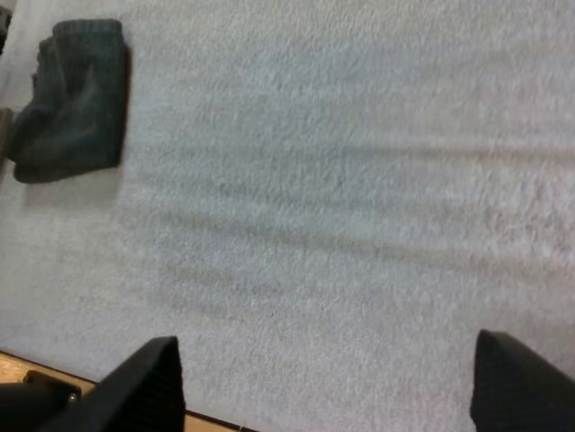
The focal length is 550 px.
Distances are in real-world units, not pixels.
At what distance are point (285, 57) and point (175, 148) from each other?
129 mm

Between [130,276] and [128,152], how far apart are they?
0.12m

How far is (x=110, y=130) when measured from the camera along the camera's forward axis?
1.778ft

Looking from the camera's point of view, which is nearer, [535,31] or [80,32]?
[535,31]

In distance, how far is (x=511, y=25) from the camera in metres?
0.36

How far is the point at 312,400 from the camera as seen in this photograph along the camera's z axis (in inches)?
14.69

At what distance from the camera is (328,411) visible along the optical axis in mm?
366

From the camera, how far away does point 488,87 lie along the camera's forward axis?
36.3cm

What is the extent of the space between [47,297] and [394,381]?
0.36m

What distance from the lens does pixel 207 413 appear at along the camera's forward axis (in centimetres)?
41.2

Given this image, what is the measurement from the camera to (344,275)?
0.38m

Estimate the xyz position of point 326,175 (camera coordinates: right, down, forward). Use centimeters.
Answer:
(2.4, -3.7, 41.0)

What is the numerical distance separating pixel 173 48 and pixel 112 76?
74 millimetres

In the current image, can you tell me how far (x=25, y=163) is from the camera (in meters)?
0.60

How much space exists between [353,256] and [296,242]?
4.9 cm

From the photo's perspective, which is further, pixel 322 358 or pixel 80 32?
pixel 80 32

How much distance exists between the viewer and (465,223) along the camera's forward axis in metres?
0.35

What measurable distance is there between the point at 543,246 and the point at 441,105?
0.383ft

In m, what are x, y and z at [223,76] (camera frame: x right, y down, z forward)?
(-0.063, -0.133, 0.491)

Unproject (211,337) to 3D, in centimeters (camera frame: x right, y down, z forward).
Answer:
(-6.4, 8.8, 42.7)
